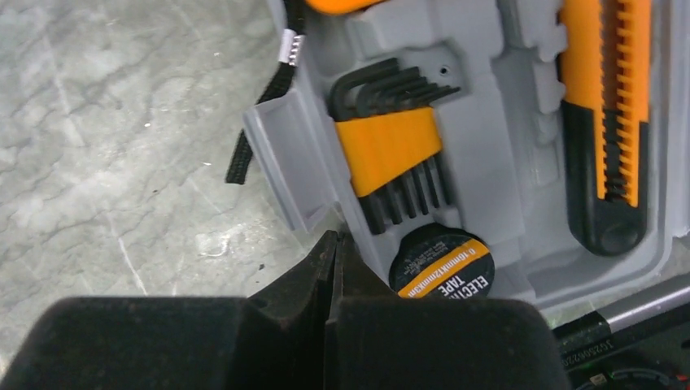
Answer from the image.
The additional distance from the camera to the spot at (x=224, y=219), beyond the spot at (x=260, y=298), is 71 mm.
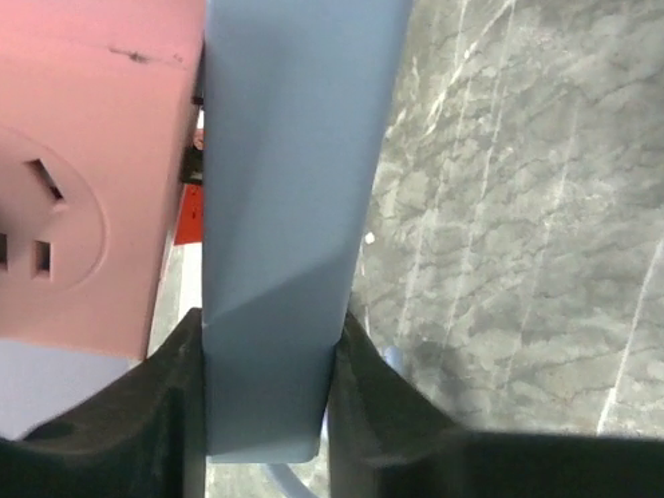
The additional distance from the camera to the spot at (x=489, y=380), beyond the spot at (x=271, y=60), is 176 mm.
